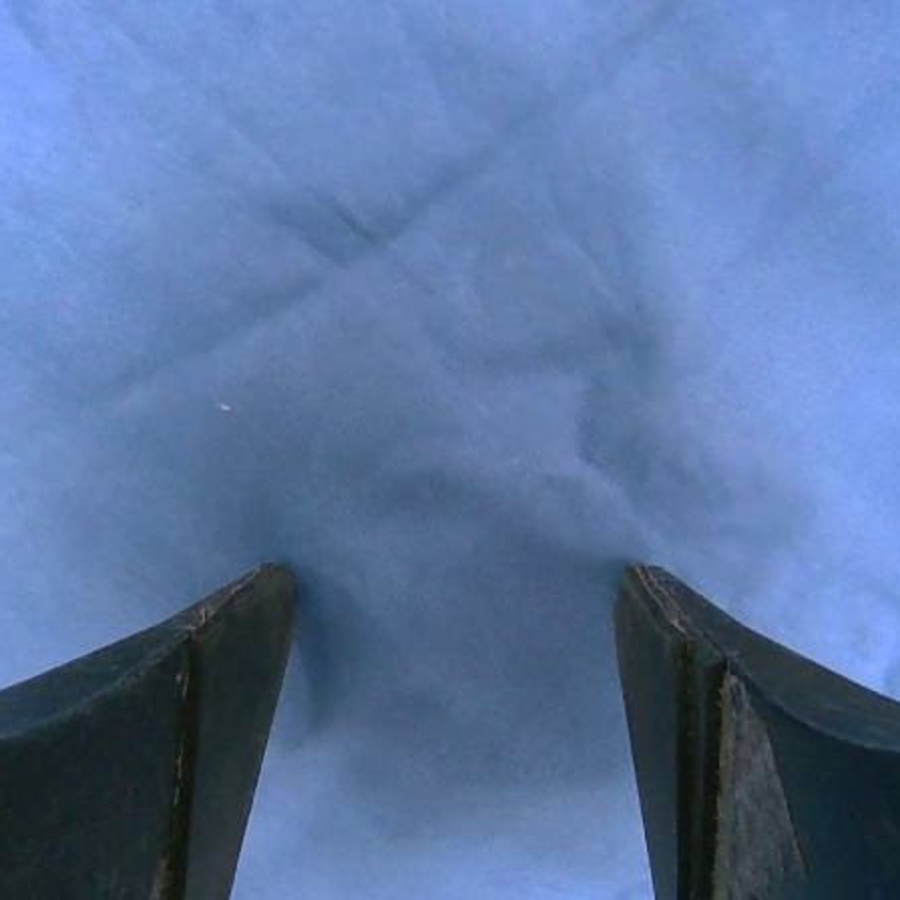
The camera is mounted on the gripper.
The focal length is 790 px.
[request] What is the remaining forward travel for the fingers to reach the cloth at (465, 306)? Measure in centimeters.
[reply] 2.1 centimeters
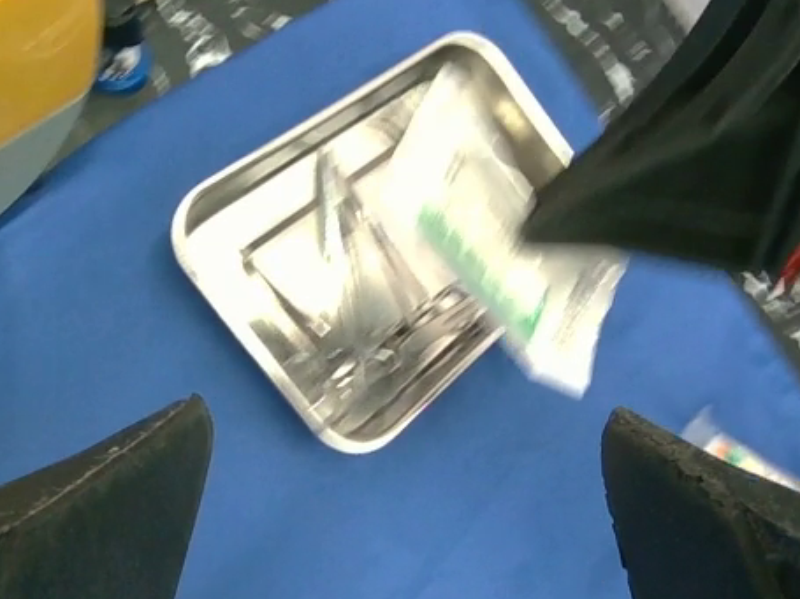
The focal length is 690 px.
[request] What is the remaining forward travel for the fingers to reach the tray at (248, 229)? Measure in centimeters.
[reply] 21.0 centimeters
